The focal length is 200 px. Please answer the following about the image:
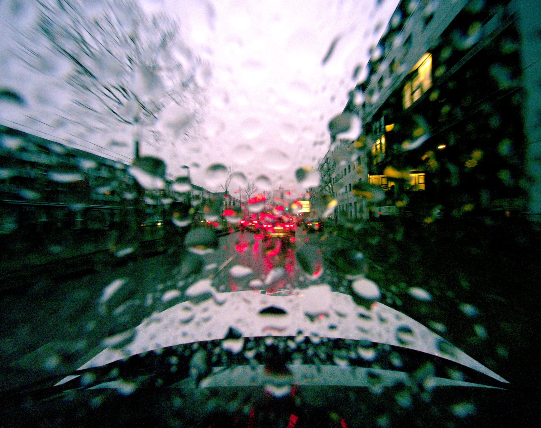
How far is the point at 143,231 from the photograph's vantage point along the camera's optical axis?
8922mm

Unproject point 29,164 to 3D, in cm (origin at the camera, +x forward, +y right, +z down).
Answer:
(3271, -3955, -768)

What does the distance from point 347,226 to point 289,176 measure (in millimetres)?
28962

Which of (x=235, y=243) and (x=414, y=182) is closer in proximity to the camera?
(x=235, y=243)

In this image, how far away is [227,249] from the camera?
9.47m

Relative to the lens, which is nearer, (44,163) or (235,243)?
(235,243)

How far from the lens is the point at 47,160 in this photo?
35.3 m

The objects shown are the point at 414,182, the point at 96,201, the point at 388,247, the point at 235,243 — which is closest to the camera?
the point at 388,247

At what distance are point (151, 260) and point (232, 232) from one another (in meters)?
12.4

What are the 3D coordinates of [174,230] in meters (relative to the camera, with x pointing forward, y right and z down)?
(11.27, -5.57, 0.97)

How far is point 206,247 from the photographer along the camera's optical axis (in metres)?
10.2

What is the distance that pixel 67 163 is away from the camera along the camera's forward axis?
38335 mm

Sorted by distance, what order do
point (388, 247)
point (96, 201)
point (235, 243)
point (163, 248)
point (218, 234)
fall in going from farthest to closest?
point (96, 201)
point (218, 234)
point (235, 243)
point (163, 248)
point (388, 247)

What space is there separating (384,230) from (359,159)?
6307mm

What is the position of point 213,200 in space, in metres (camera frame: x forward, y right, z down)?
(50.47, -15.14, -2.97)

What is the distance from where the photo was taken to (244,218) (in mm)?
19917

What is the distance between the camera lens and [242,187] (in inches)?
1327

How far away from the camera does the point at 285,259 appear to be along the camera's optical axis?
10.3 metres

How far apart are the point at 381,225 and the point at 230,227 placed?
15086 mm

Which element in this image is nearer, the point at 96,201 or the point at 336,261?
the point at 336,261

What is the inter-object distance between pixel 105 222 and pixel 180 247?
1613cm

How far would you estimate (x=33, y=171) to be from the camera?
3312cm

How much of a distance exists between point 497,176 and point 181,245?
139ft
